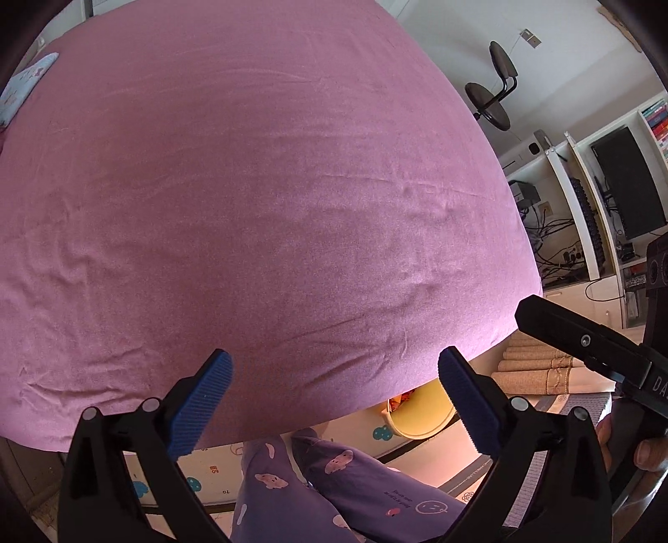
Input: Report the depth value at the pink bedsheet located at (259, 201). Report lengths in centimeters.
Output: 36.5
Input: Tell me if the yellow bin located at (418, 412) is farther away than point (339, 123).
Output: yes
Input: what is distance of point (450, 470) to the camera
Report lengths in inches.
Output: 23.3
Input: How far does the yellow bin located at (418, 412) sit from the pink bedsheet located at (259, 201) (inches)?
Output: 32.6
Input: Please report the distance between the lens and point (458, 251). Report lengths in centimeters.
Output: 45.7
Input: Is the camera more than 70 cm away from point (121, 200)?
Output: no
